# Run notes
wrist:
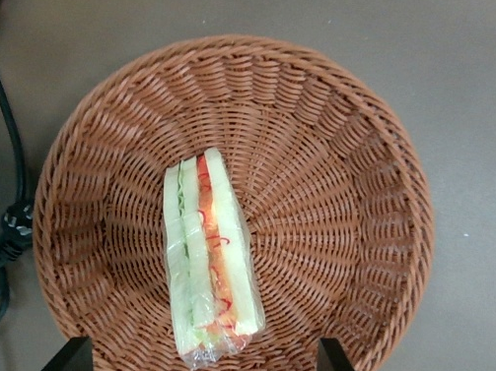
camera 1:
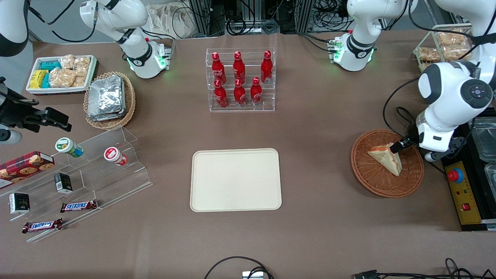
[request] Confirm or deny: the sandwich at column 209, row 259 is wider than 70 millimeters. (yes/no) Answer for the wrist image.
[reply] no
